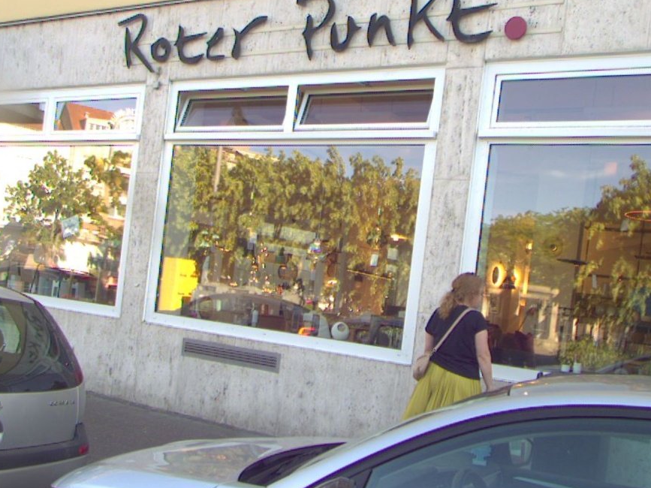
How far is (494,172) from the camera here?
685cm

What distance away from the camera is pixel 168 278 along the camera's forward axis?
8.43 m

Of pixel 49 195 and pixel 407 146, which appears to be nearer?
pixel 407 146

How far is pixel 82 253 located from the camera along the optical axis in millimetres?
9080

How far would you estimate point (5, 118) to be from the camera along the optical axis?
10.6 metres

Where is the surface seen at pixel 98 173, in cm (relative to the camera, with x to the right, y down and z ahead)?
(-470, -140, 1549)

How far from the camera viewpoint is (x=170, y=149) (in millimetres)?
8346

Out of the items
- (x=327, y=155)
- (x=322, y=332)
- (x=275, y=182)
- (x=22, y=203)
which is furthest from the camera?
(x=275, y=182)

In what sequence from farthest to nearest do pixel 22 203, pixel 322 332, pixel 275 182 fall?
pixel 275 182 > pixel 22 203 > pixel 322 332

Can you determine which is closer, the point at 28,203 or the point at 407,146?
the point at 407,146

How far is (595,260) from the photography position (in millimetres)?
19257

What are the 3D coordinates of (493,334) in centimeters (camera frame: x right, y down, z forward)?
(135, 70, 591)

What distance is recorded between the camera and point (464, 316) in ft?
18.4

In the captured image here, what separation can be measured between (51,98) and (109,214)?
6.81m

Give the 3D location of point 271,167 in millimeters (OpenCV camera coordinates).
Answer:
(-1133, -1523, 15601)

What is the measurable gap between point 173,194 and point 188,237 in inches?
21.5

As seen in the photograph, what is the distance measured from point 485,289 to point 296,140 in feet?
8.29

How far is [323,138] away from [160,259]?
234cm

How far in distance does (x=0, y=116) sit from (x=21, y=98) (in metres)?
1.10

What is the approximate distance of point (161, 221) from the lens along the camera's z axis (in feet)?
27.2

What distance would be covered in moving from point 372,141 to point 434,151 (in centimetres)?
65

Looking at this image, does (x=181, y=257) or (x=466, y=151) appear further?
(x=181, y=257)

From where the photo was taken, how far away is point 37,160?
11234 mm
